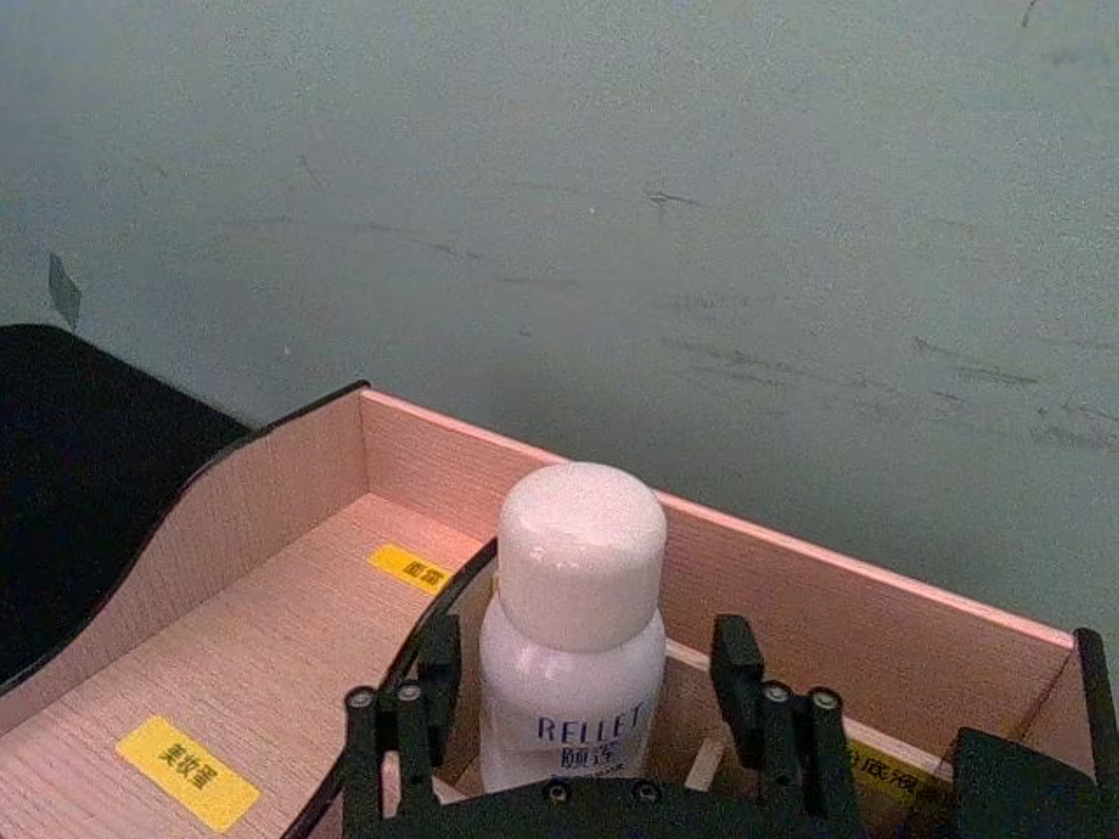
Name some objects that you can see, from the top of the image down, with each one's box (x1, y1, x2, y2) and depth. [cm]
1. wooden organizer box: [0, 385, 1091, 839]; 25.2 cm
2. white plastic bottle: [481, 463, 666, 792]; 13.9 cm

